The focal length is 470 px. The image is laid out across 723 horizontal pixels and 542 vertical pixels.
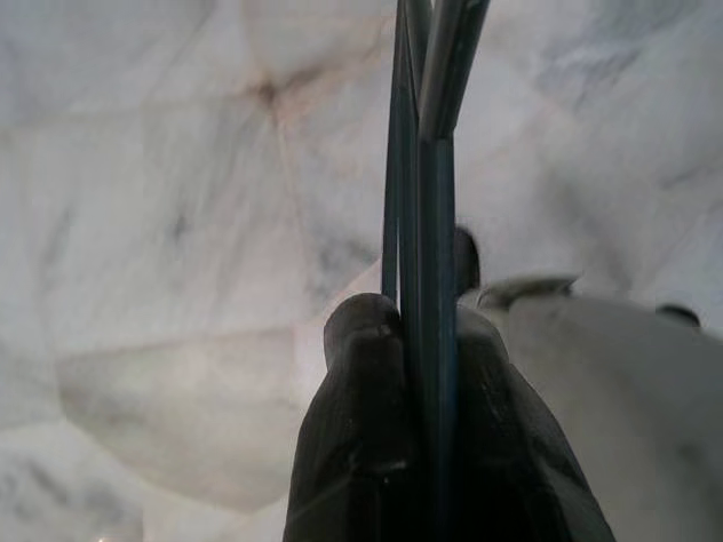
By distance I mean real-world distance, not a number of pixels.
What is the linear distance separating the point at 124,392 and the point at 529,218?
619mm

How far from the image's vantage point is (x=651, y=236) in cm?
61.4

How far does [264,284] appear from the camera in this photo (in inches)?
25.42

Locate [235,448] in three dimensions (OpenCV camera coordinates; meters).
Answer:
(-0.181, 0.256, 0.662)

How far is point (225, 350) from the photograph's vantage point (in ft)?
2.15

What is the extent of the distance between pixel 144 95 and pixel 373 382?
2.289 feet

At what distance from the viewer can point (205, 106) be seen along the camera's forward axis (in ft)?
2.08

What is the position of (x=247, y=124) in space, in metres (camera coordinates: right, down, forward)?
(-0.155, -0.200, 0.633)

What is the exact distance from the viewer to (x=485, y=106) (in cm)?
61.4

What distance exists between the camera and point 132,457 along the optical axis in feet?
2.19

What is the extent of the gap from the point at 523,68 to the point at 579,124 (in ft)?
0.35

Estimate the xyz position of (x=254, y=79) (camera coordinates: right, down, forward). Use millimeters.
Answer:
(-145, -260, 629)

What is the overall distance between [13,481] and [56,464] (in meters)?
0.07

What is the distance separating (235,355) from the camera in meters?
0.65

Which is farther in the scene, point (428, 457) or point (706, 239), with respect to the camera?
point (706, 239)

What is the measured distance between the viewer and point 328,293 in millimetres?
640

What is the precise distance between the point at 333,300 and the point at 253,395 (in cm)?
17.8

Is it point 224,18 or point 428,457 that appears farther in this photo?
point 224,18

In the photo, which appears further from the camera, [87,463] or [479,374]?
[87,463]

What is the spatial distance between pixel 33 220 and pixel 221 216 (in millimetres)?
274

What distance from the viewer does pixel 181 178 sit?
64.4 centimetres
